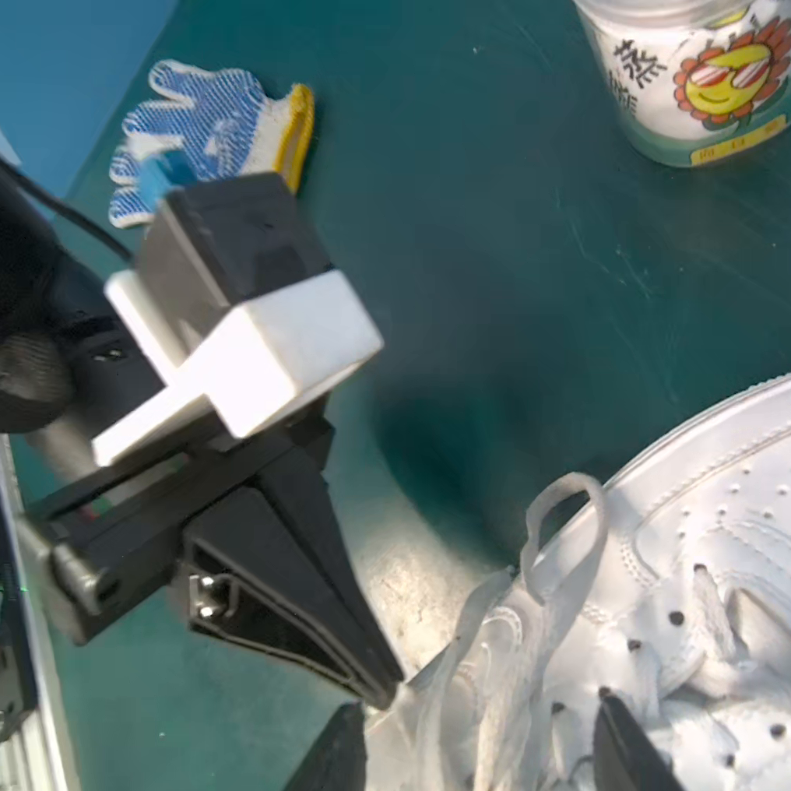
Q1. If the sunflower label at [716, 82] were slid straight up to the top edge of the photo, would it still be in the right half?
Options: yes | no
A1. yes

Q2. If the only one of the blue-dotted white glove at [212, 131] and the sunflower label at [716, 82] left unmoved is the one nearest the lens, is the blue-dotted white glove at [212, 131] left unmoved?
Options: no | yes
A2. no

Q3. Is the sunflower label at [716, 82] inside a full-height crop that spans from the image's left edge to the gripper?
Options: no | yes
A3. no

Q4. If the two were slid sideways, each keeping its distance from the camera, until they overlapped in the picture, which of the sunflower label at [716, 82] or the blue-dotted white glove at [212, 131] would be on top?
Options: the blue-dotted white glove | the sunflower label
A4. the sunflower label

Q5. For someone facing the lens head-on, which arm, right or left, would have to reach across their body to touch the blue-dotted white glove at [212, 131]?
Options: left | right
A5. left

